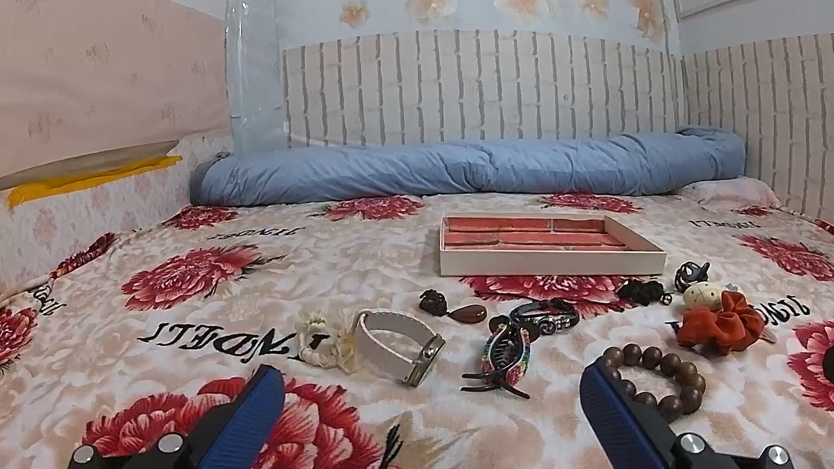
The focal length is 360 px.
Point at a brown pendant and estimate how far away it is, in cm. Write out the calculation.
Position in the image: (469, 313)
Endpoints: (447, 314), (487, 314)
Size in the image = 487 - 447 = 40 px
Physical size ≈ 4.2 cm
Depth = focal length × physical size / size in the image = 360 × 4.2 / 40 = 37.8 cm
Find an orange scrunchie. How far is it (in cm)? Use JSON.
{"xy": [719, 328], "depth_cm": 24.0}
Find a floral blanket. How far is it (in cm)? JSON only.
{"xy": [256, 304], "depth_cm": 40.3}
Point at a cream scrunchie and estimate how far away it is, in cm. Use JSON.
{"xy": [323, 336], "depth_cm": 30.5}
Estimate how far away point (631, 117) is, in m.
1.34
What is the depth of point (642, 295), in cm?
37.0
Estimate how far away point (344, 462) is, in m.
0.19
